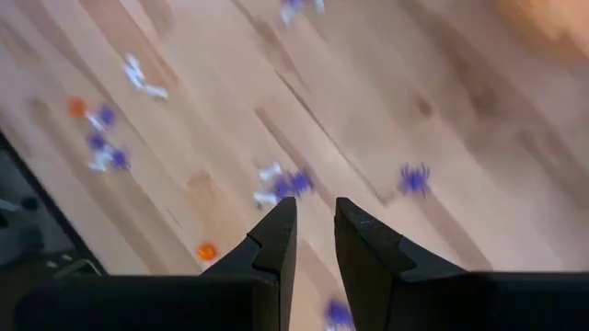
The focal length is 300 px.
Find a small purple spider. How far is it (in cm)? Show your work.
Location: (414, 176)
Opposite edges: (402, 178), (427, 180)
Size in pixels = sqrt((427 - 402)^2 + (180 - 178)^2) = 25 px
Real size: about 2.2 cm
Distance = focal length * real size / size in pixels = 300 * 2.2 / 25 = 26.4 cm
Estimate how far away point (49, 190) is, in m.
0.418
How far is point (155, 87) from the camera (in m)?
0.337
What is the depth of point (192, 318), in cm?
3.5
